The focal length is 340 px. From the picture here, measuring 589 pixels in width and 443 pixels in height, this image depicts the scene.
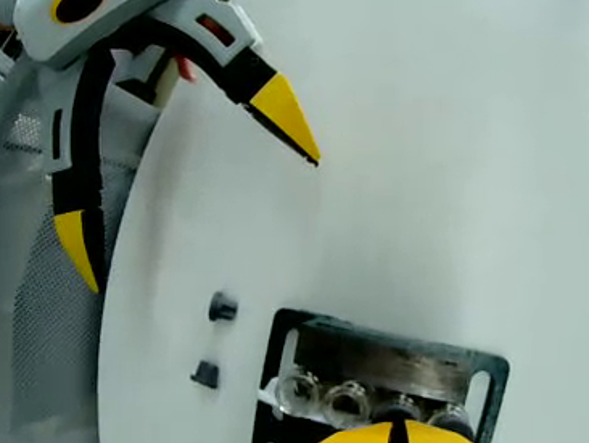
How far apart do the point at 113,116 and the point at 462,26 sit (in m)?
0.305

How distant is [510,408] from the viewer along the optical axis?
0.465ft

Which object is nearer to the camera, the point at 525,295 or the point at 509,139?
the point at 525,295

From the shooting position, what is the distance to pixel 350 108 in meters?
0.227

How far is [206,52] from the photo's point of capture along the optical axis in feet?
0.504

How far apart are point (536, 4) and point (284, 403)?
36.7 cm

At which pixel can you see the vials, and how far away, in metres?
(350, 401), 0.131 metres

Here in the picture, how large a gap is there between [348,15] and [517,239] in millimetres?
229

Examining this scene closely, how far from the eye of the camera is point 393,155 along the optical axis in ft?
0.677

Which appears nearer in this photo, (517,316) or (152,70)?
(517,316)

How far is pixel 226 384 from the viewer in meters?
0.202

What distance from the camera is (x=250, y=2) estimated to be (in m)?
0.307

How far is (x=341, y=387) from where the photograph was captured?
0.133 metres

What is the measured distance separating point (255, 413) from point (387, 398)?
101 millimetres

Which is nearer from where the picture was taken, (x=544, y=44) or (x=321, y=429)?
(x=321, y=429)

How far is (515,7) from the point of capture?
8.45 inches

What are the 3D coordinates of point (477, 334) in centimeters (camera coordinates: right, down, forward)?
(9.9, 6.2, 16.1)

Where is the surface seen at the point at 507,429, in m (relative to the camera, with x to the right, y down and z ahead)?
(0.114, 0.118, 0.139)
